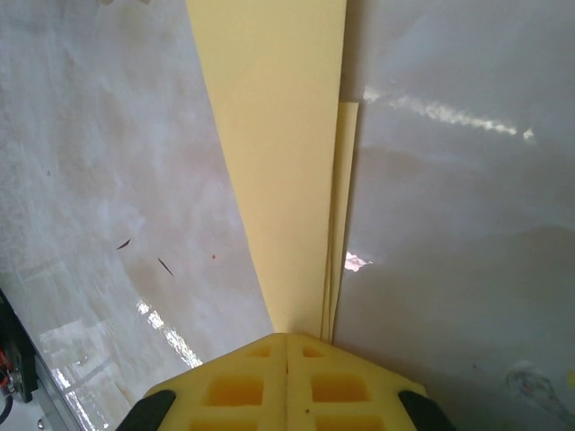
Between the point at 455,408 and the point at 43,371, the one lying at greater depth is the point at 43,371.
The distance between the camera and the point at 217,190 comes out to 10.2 centimetres.
Judging by eye, the point at 146,376 is 15.6 centimetres from the camera.
From the viewpoint of this photo, the point at 342,208 is 7.5 centimetres away.
Straight-line distance, the point at 146,376 to the point at 455,408: 13.4 centimetres.
The picture puts the point at 243,143 at a depth of 8.9 centimetres.
From the viewpoint of this photo, the point at 260,233 is 9.1 centimetres away.
